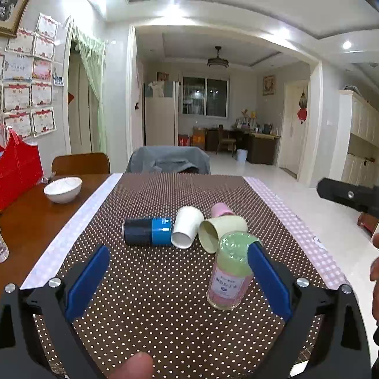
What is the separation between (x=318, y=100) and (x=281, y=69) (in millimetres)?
1595

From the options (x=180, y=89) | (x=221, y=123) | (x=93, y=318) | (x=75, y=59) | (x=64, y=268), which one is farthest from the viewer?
(x=221, y=123)

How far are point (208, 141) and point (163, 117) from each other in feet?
5.105

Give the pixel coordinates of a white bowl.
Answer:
(63, 190)

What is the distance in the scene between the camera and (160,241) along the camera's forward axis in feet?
1.256

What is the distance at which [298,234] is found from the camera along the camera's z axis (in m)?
0.463

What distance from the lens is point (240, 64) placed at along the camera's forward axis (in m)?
3.996

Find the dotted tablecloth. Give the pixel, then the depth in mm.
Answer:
(147, 291), 287 mm

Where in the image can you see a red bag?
(8,171)

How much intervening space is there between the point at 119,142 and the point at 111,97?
26.36 inches

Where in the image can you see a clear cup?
[230,270]

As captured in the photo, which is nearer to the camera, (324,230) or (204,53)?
(324,230)

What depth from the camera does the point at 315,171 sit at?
2776 millimetres

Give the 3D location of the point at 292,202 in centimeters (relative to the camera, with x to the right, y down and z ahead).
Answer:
(149.2, 18.2, 228.4)

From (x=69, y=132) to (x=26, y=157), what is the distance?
1.659 meters

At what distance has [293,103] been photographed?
3315 millimetres

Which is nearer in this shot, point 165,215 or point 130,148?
point 165,215

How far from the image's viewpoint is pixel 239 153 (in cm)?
401.4

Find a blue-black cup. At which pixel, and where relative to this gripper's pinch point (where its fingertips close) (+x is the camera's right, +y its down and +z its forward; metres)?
(147,232), offset (-0.083, 0.054, 0.248)

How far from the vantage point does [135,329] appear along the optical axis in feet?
0.689

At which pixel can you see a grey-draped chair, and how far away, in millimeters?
(169, 160), 1098 millimeters

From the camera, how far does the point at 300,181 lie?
10.135ft

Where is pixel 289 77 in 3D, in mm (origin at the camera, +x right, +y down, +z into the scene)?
(2308, -2560, 3032)
